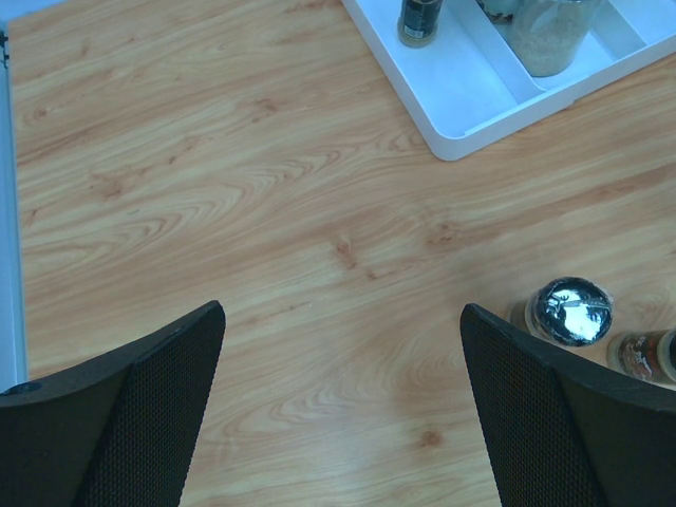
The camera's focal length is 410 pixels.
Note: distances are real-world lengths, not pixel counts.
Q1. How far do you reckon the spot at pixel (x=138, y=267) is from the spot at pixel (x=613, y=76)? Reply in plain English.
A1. The real-world distance between the spot at pixel (x=138, y=267) and the spot at pixel (x=613, y=76) is approximately 47.4cm.

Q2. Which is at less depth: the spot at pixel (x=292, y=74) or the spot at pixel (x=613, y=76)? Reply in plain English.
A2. Between the spot at pixel (x=292, y=74) and the spot at pixel (x=613, y=76), the one that comes first in depth is the spot at pixel (x=613, y=76).

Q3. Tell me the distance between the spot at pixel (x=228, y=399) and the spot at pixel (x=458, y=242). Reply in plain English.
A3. In the real scene, the spot at pixel (x=228, y=399) and the spot at pixel (x=458, y=242) are separated by 24.3cm, point to point.

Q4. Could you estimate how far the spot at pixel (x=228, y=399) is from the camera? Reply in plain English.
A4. Relative to the camera, the spot at pixel (x=228, y=399) sits at a depth of 35.5cm.

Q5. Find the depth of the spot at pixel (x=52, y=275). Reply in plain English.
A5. The camera sees the spot at pixel (x=52, y=275) at a depth of 41.0cm.

